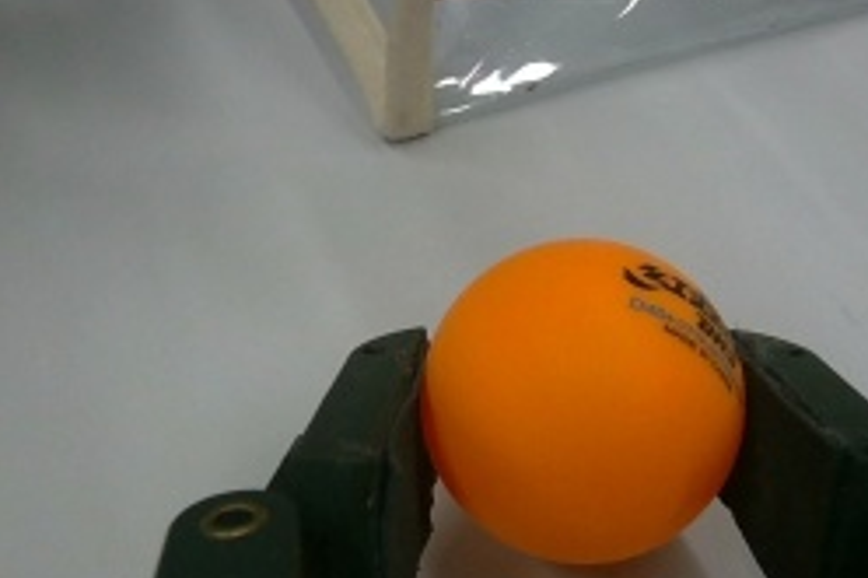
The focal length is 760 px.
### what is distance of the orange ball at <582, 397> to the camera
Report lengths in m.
0.07 m.

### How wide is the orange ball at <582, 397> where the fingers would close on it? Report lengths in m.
0.03 m.

